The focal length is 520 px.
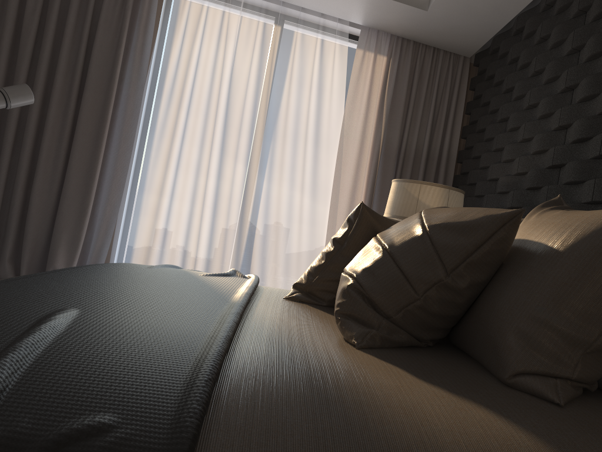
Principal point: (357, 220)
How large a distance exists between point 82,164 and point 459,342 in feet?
9.82

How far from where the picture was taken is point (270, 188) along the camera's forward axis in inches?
154

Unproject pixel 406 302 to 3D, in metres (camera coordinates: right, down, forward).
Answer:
(0.12, 0.20, 1.29)

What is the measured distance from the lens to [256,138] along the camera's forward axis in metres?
3.82

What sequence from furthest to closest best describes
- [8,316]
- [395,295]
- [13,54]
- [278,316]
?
[13,54], [278,316], [395,295], [8,316]

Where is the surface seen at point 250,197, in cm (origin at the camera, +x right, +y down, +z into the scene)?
(-79, -17, 382)

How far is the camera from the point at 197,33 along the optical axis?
376 centimetres

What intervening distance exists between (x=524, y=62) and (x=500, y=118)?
0.39m

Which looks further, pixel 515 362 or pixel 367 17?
pixel 367 17

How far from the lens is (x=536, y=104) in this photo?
295 cm

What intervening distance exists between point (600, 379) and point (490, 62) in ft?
10.2

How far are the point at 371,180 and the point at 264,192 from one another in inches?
32.5

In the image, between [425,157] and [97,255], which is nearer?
[97,255]

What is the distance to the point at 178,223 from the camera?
3718mm

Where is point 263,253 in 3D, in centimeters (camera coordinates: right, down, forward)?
(-72, 25, 392)

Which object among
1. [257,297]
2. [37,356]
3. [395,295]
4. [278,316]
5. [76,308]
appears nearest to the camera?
[37,356]

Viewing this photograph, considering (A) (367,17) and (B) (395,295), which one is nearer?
(B) (395,295)

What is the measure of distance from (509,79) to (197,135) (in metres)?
2.20

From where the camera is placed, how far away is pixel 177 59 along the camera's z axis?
370 cm

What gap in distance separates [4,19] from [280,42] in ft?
5.86

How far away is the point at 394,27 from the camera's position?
3972mm

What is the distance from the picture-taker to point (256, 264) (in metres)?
3.93

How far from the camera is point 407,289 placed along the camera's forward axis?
4.24ft
